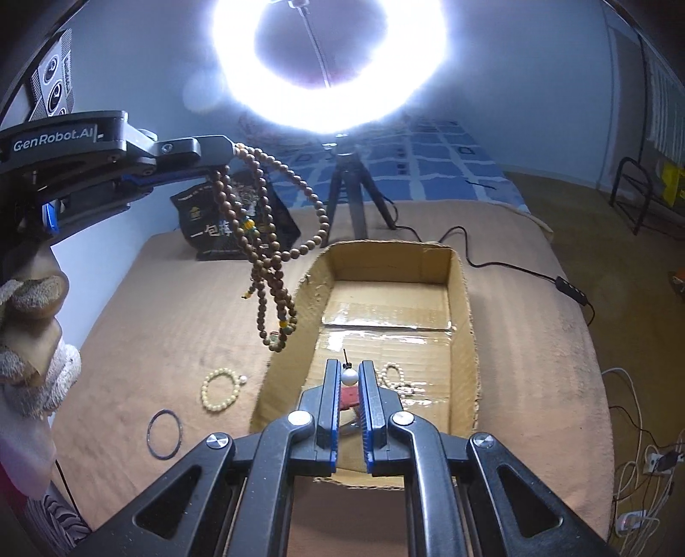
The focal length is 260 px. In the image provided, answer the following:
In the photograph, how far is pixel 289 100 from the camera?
253mm

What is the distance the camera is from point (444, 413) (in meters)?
0.225

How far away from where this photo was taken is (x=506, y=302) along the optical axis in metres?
0.303

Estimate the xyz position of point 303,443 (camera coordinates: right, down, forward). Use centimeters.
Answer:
(-1.2, 4.4, 7.0)

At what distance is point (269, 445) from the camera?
6.3cm

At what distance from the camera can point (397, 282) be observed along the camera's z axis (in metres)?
0.355

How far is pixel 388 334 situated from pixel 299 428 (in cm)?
23.9

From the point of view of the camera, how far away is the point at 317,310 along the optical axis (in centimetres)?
32.2

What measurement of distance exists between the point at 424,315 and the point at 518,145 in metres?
1.634

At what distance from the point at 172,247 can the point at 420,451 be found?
71.8cm

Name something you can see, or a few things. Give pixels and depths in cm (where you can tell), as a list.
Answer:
- small white pearl earring (349, 377): 13.8 cm
- open brown cardboard box (463, 300): 25.3 cm
- long brown wooden bead strand (274, 253)

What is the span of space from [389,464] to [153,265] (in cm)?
70.8

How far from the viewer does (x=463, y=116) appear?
3.812ft

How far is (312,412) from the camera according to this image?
8.2 cm

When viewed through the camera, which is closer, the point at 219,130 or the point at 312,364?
the point at 312,364

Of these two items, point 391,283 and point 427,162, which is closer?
point 391,283

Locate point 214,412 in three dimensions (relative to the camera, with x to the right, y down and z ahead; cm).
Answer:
(-15.8, 13.9, 27.0)

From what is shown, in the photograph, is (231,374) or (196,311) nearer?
(231,374)
